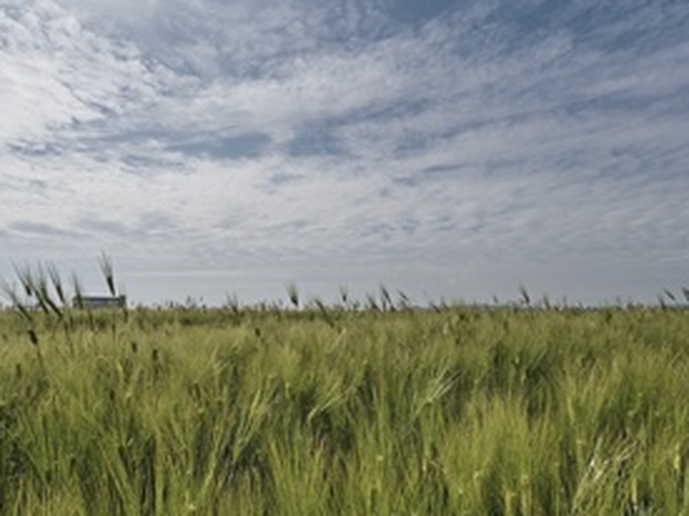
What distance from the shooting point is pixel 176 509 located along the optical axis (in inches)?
57.9

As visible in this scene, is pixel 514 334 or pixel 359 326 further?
pixel 359 326

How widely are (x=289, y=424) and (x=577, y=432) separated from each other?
105 centimetres

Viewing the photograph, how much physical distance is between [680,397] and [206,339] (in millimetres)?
3175

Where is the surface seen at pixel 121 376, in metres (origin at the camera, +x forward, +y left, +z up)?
(3.00, 1.03, -0.56)

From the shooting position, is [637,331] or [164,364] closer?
[164,364]

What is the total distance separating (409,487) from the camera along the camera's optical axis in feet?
5.02

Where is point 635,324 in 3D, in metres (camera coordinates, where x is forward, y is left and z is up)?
(7.38, -3.25, -0.78)

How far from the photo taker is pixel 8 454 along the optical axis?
2.19 metres

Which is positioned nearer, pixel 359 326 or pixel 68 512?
pixel 68 512

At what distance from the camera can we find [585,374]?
327cm

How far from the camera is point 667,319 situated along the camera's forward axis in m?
8.67

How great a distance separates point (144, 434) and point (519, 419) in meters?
1.20

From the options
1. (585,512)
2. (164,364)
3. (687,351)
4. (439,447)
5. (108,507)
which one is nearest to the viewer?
(585,512)

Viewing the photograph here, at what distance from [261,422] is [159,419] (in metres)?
0.47

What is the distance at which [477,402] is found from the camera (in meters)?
2.68

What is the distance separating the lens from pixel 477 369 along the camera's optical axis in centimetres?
387

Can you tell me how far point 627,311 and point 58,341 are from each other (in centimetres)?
953

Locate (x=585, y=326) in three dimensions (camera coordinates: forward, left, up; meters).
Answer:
(6.54, -2.39, -0.72)

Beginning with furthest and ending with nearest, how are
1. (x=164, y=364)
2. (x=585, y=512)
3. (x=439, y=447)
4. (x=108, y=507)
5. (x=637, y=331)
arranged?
(x=637, y=331), (x=164, y=364), (x=439, y=447), (x=108, y=507), (x=585, y=512)

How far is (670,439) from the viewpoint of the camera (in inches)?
74.3

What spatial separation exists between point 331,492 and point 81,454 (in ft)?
3.18

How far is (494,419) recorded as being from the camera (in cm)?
190
